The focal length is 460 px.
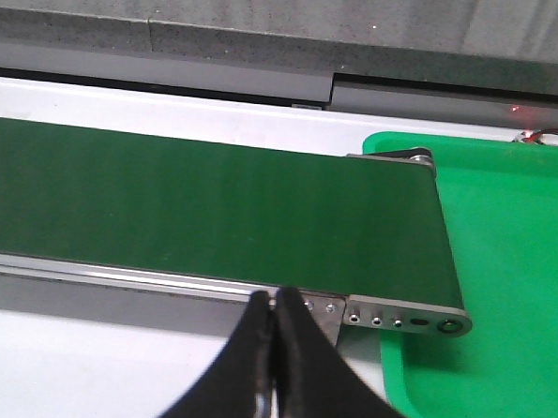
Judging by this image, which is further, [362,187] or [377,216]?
[362,187]

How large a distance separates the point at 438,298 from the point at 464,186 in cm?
23.0

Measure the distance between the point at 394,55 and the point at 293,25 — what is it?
0.124 meters

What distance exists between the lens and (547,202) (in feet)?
1.603

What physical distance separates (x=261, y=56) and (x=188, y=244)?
0.988 feet

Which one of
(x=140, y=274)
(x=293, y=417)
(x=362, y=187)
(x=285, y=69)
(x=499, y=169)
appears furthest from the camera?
(x=285, y=69)

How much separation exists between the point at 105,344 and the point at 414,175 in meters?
0.280

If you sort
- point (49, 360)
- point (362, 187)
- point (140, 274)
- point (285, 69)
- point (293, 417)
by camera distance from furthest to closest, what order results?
1. point (285, 69)
2. point (362, 187)
3. point (49, 360)
4. point (140, 274)
5. point (293, 417)

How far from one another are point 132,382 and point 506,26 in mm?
582

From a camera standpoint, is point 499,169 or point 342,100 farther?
point 342,100

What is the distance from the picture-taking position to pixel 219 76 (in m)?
0.574

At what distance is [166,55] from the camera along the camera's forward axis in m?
0.557

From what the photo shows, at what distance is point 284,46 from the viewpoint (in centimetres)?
53.0

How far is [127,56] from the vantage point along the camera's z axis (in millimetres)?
563

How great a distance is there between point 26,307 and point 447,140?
43.1 centimetres

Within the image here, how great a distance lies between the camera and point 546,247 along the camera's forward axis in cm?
44.0

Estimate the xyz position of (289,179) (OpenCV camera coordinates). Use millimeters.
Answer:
(9, -25, 385)

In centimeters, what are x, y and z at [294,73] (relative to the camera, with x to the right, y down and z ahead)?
(1.9, -16.5, 56.1)

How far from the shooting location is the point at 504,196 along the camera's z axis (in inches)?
19.34

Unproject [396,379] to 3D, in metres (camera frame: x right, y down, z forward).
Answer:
(0.077, 0.111, 0.307)

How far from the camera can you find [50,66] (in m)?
0.584

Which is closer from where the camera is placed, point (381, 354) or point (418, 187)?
point (381, 354)

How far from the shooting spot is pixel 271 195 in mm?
370
